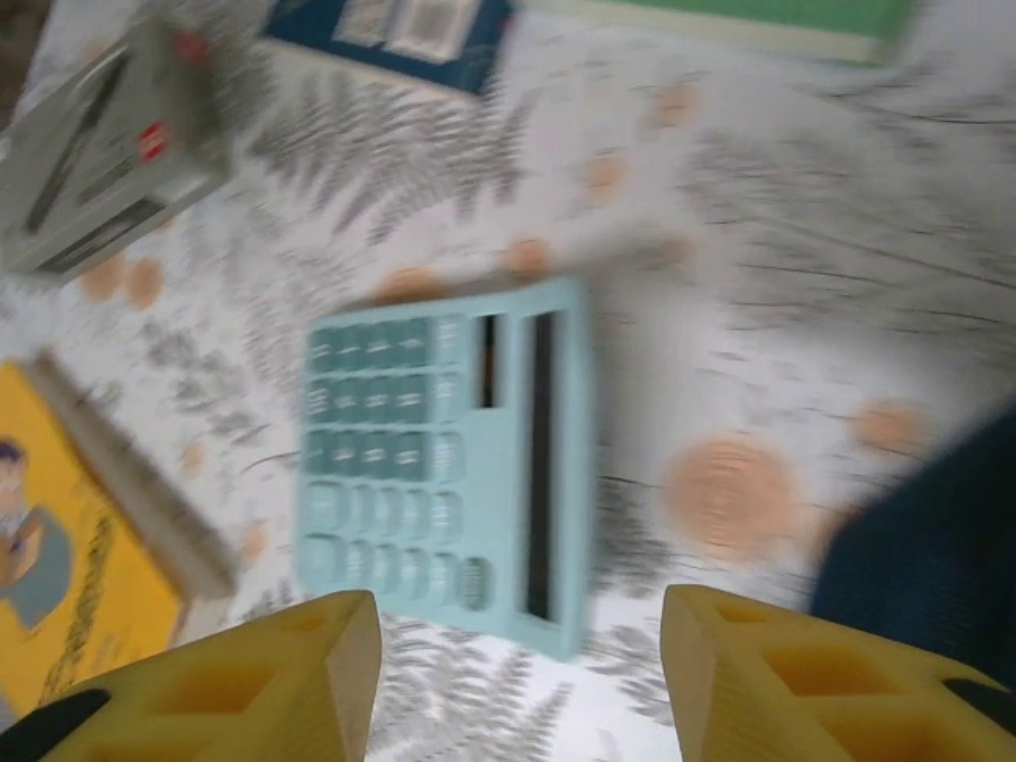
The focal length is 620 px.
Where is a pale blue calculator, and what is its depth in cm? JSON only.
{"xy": [446, 500], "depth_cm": 22.2}
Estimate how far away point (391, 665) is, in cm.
25.1
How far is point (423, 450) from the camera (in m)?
0.230
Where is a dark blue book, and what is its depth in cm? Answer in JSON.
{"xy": [442, 43], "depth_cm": 26.1}
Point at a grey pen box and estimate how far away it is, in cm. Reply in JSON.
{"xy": [121, 150], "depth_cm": 30.3}
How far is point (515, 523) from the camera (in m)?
0.208
